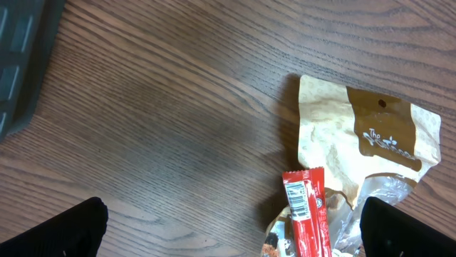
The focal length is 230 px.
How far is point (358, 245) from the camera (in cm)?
22.2
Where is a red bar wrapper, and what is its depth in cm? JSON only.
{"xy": [303, 181], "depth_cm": 18.8}
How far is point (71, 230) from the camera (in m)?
0.073
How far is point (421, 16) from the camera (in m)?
0.206
